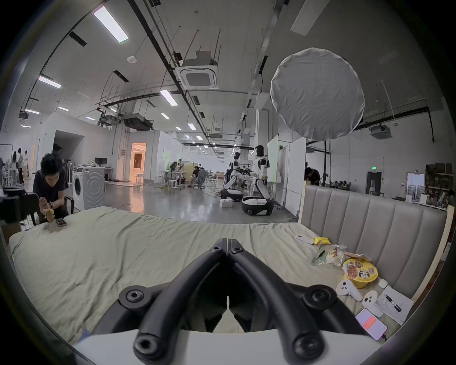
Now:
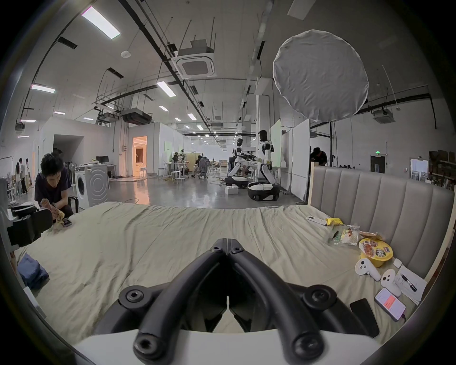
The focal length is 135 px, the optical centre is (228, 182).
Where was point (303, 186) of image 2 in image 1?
[296, 202]
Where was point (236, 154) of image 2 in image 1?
[233, 167]
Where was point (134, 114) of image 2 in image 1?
[135, 119]
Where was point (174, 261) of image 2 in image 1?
[161, 271]
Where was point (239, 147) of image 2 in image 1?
[235, 160]
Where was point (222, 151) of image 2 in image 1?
[220, 162]
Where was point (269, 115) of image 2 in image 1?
[267, 130]
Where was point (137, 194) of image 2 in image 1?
[132, 200]
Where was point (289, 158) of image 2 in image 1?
[284, 173]
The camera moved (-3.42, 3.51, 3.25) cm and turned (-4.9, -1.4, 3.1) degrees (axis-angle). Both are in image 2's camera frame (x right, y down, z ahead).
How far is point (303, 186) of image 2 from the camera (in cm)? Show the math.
Match in image 1: (296, 202)
Lens distortion: too large to triangulate
Estimated depth ≈ 261.9 cm
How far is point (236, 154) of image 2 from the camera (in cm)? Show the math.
Match in image 1: (233, 167)
Lens distortion: small
With the camera's turn undone = (233, 167) rotated by (4.9, 1.4, -3.1) degrees = (235, 155)
Shift in x = 235 - 236 = -1 px, too small to triangulate
Estimated depth ≈ 390.7 cm
